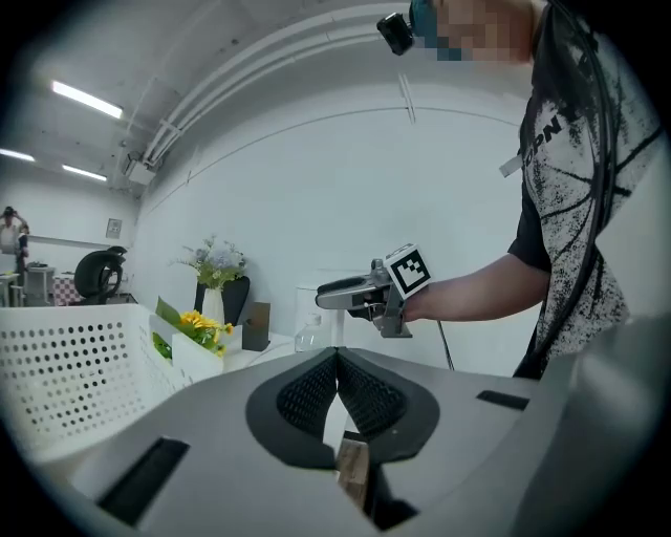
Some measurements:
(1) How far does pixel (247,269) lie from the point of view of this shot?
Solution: Estimated at 102.8 cm.
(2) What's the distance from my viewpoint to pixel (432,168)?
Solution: I'd say 69.7 cm.
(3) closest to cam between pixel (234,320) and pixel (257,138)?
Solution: That's pixel (234,320).
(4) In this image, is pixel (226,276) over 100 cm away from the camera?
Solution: Nope
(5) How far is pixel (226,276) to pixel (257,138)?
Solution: 140.5 cm
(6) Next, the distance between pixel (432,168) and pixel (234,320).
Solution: Roughly 141.1 cm.
